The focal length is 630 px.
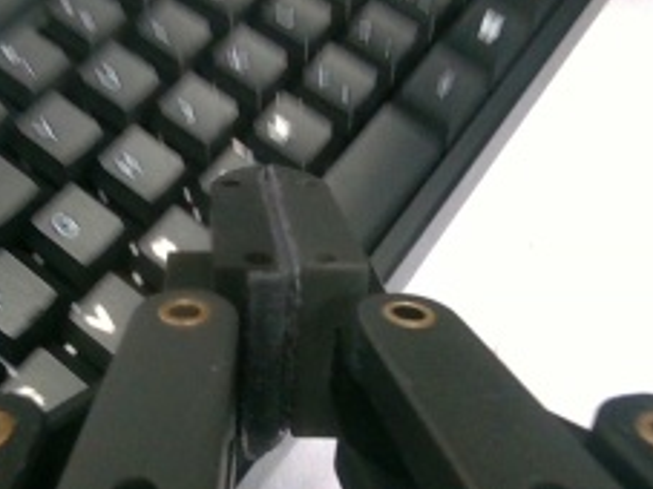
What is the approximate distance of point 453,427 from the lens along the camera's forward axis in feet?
0.206

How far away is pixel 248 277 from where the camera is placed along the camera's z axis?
0.270 ft

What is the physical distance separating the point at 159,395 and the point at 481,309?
102 millimetres

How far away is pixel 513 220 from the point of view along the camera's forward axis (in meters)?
0.164

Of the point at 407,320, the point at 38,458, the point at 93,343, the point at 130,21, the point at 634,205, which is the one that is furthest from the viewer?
the point at 634,205

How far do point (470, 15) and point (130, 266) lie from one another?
10.8 centimetres

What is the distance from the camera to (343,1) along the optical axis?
0.160m

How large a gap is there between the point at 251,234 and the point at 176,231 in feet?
0.116

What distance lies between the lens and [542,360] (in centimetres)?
14.7

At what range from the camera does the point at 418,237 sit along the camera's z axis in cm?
14.0

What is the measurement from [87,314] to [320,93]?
0.072 m

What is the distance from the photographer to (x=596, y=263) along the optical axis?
0.533 feet

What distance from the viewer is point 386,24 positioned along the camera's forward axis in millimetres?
159

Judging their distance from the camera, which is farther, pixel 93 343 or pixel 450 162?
pixel 450 162

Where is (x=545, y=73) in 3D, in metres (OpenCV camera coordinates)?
(0.059, -0.047, 0.190)

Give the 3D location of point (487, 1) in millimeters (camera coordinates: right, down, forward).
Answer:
(40, -62, 171)

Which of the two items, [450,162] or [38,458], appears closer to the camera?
[38,458]

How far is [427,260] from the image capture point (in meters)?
0.153

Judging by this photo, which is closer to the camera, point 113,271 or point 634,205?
point 113,271

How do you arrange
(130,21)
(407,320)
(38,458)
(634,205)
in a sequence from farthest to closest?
(634,205)
(130,21)
(407,320)
(38,458)

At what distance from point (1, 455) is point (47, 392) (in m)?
0.050

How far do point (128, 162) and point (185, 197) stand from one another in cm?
1.4

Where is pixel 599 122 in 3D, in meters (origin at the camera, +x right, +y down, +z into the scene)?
(0.072, -0.033, 0.185)
